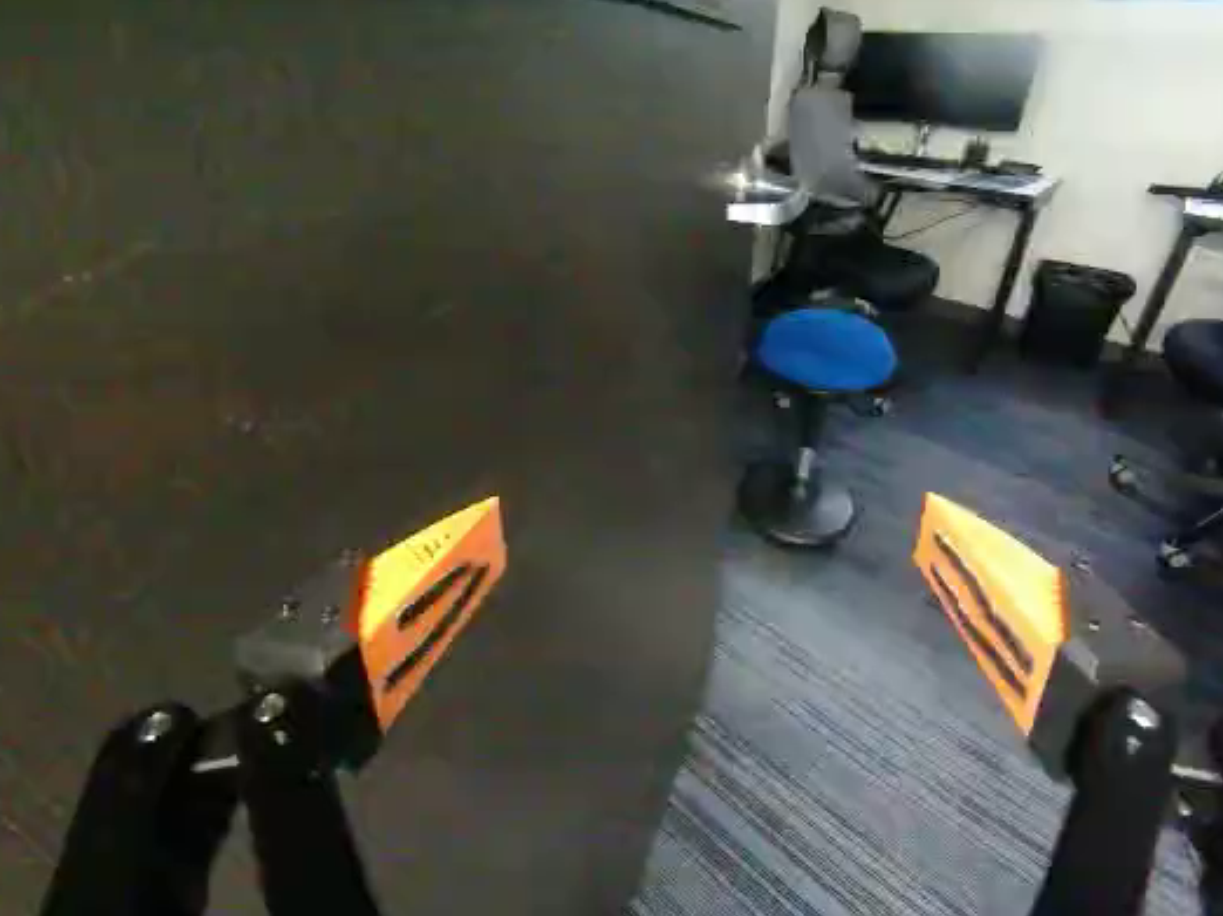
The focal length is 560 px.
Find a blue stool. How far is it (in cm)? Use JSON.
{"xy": [825, 354], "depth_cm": 125.0}
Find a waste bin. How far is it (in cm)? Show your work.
Pixel: (1076, 301)
Edges: (1066, 363), (1088, 267)
Apparent span = √((1088 - 1066)² + (363 - 267)²) = 98 px
Physical span ≈ 41.8 cm
Depth = focal length · physical span / apparent span = 560 · 41.8 / 98 = 238.9 cm
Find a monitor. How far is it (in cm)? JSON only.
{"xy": [966, 80], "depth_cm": 237.1}
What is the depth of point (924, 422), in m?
2.032
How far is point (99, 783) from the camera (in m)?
0.090
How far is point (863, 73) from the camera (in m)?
2.552
